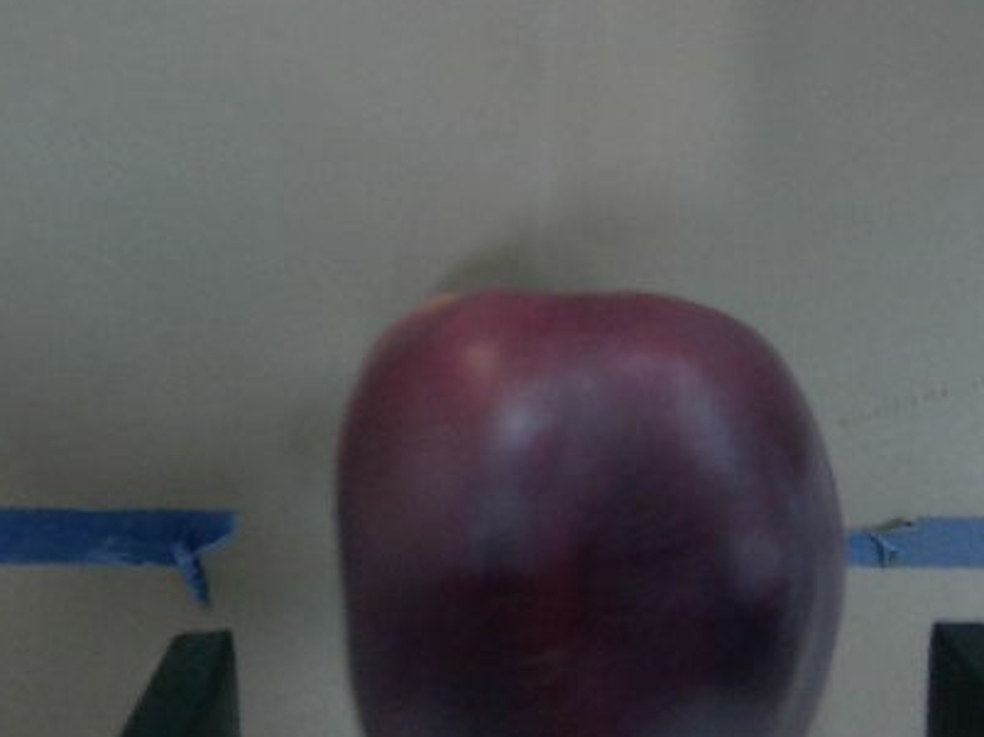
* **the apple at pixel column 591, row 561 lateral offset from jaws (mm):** 4 right
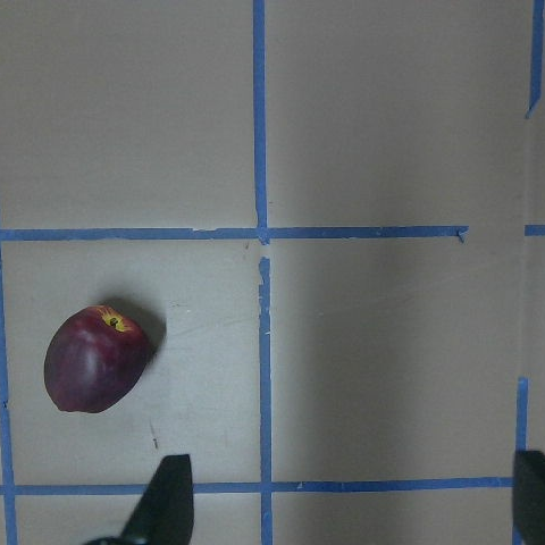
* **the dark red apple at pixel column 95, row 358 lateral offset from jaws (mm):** 182 left
